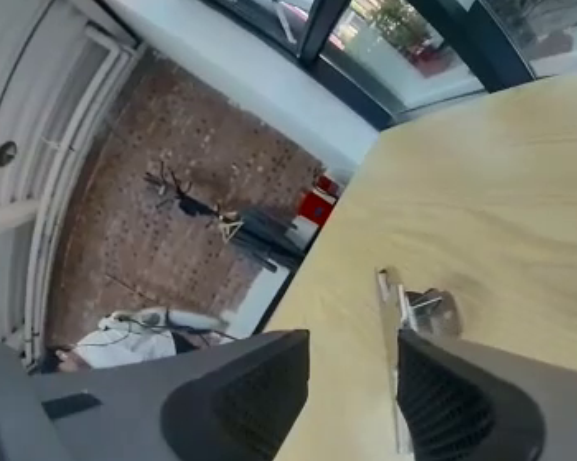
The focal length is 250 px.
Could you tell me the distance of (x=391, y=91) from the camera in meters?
1.280

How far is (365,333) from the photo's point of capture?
253mm

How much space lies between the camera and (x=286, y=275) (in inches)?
110.05

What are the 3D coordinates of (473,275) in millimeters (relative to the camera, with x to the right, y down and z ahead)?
(140, 39, 158)

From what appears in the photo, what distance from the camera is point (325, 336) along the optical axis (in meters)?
0.326

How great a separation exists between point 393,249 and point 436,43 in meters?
1.008

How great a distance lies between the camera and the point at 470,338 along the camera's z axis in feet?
0.454

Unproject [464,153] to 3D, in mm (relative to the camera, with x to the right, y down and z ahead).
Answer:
(191, -85, 223)

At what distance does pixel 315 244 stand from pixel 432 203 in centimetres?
31.3

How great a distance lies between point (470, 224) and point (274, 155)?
8.085ft

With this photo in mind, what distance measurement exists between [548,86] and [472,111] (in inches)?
4.18

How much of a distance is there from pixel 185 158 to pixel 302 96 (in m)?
1.576

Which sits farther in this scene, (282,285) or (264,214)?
(282,285)

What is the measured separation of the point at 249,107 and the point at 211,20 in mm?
992

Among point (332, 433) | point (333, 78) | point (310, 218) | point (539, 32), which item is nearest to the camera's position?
point (332, 433)

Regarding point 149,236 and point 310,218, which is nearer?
point 310,218

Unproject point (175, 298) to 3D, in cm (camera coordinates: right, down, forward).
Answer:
(-129.0, 76.9, 282.7)

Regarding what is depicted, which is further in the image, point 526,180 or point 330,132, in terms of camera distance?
point 330,132

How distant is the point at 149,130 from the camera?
2343 mm

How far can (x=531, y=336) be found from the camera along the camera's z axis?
98 mm

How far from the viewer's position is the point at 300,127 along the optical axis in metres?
1.504

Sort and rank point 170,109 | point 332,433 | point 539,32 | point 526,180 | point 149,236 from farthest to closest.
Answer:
point 149,236 > point 170,109 > point 539,32 > point 332,433 > point 526,180

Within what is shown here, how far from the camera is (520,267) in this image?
0.122 metres
